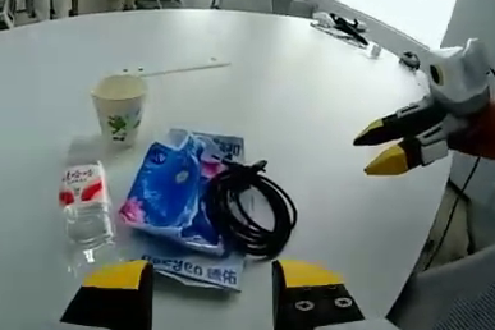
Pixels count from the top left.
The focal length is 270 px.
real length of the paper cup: 9.4 centimetres
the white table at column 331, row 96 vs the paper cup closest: the paper cup
